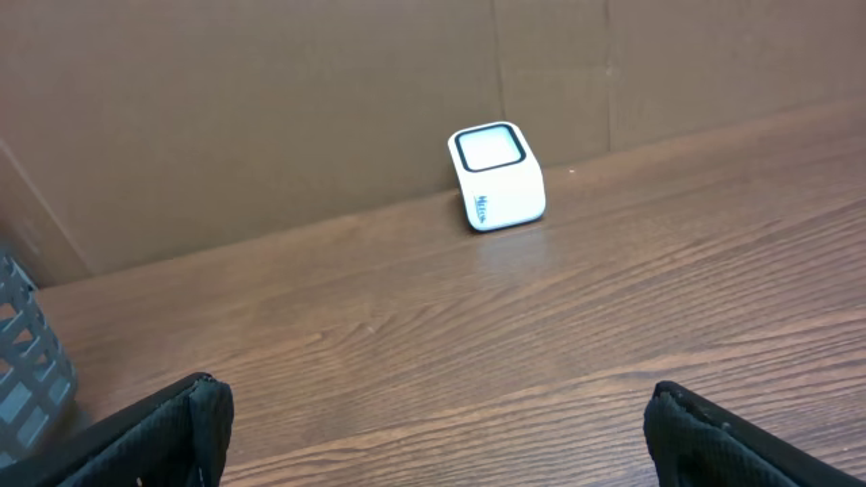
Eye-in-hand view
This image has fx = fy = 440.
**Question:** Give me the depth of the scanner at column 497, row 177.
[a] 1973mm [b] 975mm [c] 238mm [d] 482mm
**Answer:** d

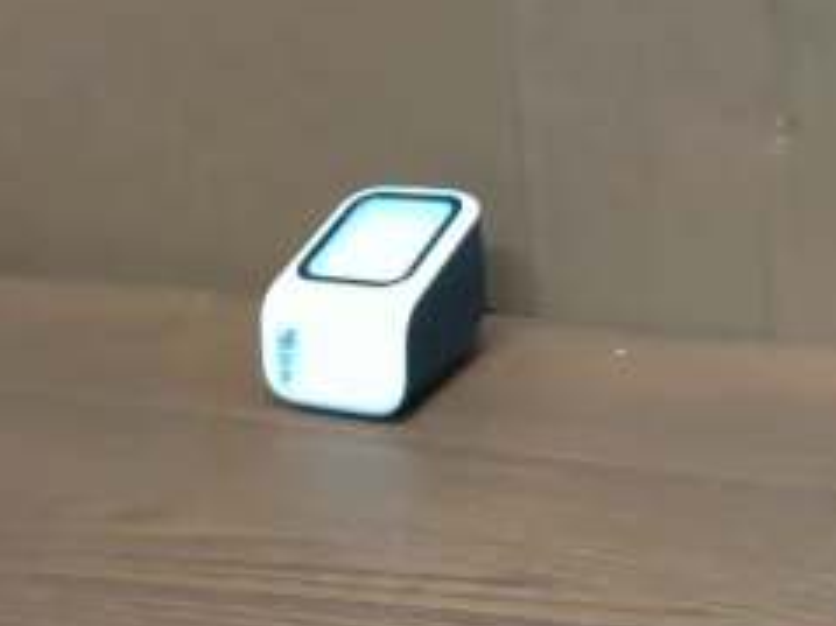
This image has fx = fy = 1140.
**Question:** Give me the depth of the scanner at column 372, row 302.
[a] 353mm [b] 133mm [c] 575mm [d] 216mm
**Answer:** c

